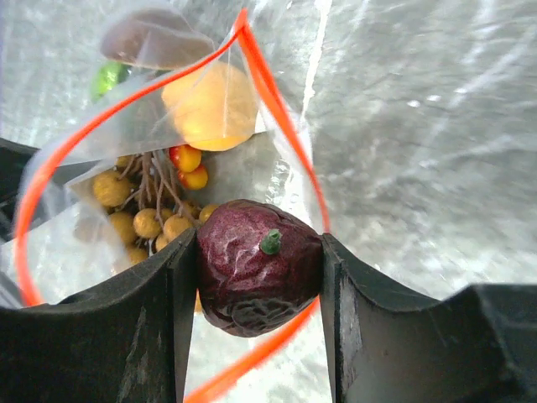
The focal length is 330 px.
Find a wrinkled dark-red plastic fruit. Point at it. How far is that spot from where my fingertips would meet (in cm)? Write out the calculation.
Where the fingertips would meet: at (267, 236), depth: about 14.9 cm
Wrinkled dark-red plastic fruit: at (252, 285), depth: about 11.9 cm
Forward = object depth - fingertip depth = 11.9 - 14.9 = -3.0 cm
Right of the fingertips: about -0.5 cm
Down from the fingertips: about 1.4 cm
Straight-line distance = sqrt(forward^2 + right^2 + down^2) = sqrt((-3.0)^2 + (-0.5)^2 + 1.4^2) = 3.3 cm
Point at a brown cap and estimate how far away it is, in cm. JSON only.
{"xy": [155, 37], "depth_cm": 21.4}
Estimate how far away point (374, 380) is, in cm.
7.3
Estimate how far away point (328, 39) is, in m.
0.213
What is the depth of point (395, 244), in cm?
20.2
